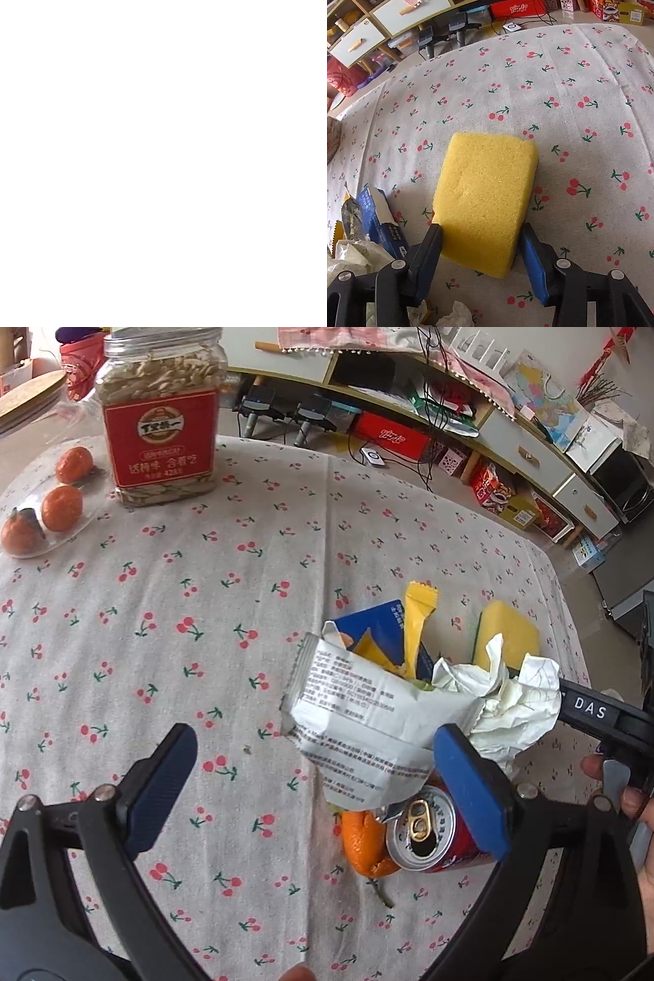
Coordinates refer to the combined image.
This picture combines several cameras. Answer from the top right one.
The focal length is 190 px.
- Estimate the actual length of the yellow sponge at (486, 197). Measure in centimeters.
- Roughly 8.7 cm
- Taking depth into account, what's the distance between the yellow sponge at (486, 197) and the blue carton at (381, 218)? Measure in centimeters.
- Roughly 10.0 cm
